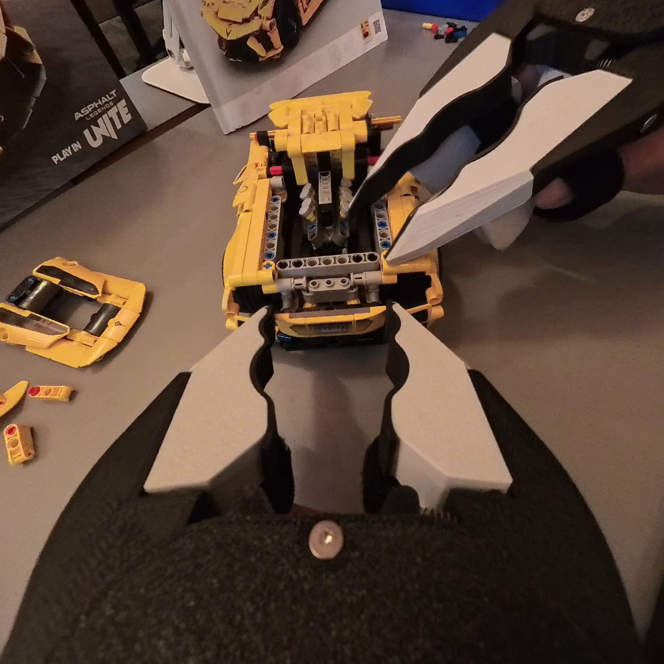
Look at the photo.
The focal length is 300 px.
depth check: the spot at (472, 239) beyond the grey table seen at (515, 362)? Yes.
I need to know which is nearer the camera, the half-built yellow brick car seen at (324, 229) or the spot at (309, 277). The spot at (309, 277).
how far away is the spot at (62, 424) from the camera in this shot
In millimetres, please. 181 mm.
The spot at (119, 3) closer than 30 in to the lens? No.
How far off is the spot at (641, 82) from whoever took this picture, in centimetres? 10.0 cm.
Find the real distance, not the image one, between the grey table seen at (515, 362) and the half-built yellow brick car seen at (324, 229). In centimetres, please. 13.9 cm.
